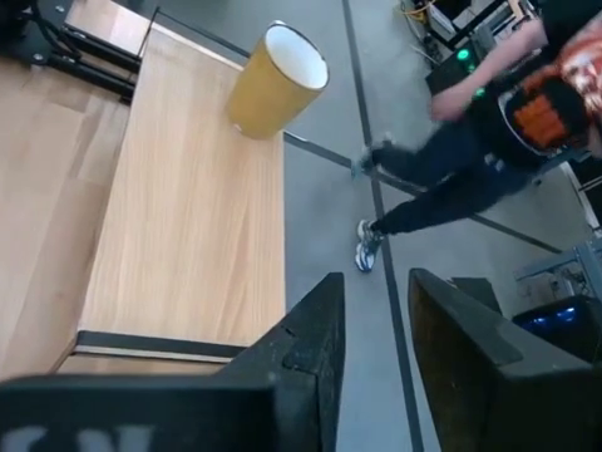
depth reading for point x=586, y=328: 2.23 metres
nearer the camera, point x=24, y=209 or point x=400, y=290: point x=24, y=209
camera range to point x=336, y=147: 2.32 metres
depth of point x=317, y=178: 2.11 metres
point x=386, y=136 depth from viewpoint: 2.69 metres
